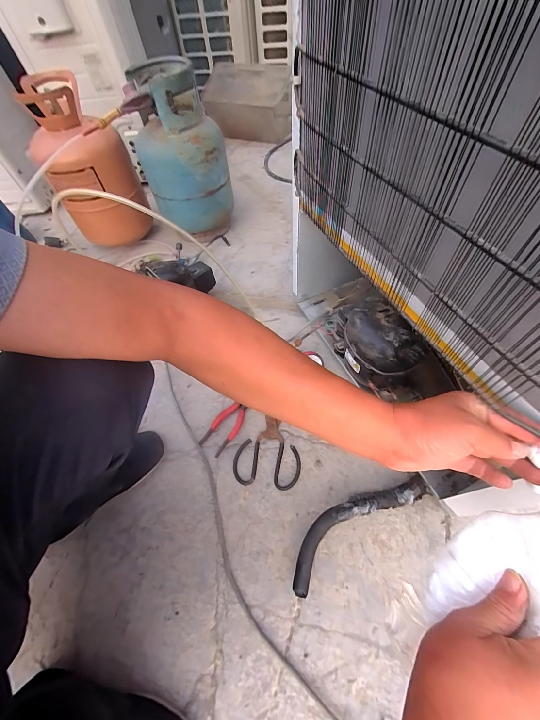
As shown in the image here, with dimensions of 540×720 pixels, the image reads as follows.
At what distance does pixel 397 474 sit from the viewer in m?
0.559

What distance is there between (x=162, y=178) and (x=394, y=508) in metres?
0.994

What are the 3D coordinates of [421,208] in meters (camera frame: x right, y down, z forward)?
(0.137, -0.137, 0.260)

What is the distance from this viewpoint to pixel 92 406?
25.2cm

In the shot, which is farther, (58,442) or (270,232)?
(270,232)

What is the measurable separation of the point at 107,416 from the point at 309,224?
0.536 meters

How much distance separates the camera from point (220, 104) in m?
1.322

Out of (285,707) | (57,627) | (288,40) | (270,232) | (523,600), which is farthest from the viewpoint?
(288,40)

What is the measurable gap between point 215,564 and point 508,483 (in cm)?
46.1

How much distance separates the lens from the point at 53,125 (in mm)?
761

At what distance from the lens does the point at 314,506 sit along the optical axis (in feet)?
1.770

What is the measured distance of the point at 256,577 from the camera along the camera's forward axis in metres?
0.490

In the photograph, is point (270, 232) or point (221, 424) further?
point (270, 232)

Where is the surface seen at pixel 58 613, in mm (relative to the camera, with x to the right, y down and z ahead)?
(-355, 427, 483)

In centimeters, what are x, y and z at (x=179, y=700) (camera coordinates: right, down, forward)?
(-13.1, 49.6, 41.7)

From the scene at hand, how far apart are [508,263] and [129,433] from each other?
35.6 centimetres

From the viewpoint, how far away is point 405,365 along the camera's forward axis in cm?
50.8

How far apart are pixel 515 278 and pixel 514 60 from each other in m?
0.130

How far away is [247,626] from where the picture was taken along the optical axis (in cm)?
45.6

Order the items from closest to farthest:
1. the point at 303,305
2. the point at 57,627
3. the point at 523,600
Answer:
the point at 523,600 < the point at 57,627 < the point at 303,305

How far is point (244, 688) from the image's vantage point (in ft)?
1.380

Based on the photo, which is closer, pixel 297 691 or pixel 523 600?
pixel 523 600

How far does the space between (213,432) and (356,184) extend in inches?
20.37
